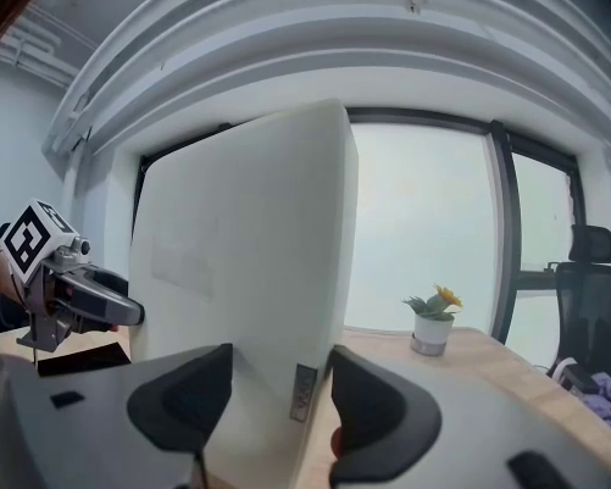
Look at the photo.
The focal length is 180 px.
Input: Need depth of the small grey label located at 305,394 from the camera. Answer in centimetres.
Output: around 8.0 cm
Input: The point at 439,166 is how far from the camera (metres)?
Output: around 0.902 m
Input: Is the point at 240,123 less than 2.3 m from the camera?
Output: yes
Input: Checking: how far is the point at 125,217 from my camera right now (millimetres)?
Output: around 1109 mm
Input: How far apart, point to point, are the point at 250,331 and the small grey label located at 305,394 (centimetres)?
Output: around 4.6 cm
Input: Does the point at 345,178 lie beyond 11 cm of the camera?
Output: no
